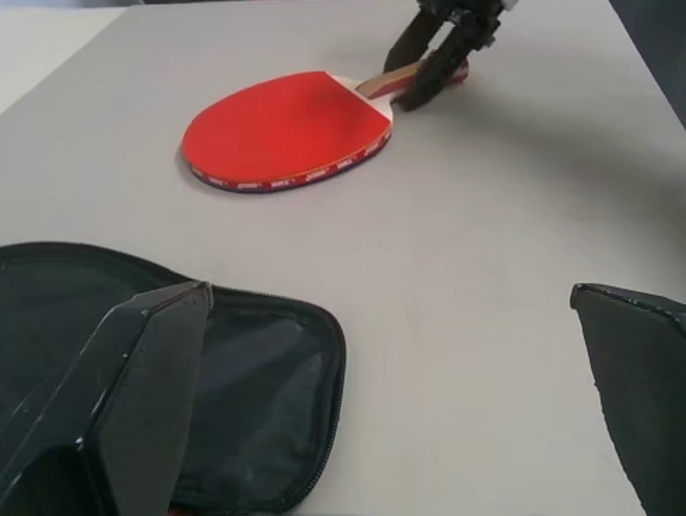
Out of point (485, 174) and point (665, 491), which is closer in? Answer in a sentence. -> In this photo, of point (485, 174) and point (665, 491), the one closer to the camera is point (665, 491).
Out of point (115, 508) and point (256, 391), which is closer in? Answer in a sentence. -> In this photo, of point (115, 508) and point (256, 391), the one closer to the camera is point (115, 508).
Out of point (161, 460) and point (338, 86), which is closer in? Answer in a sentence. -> In this photo, of point (161, 460) and point (338, 86), the one closer to the camera is point (161, 460).
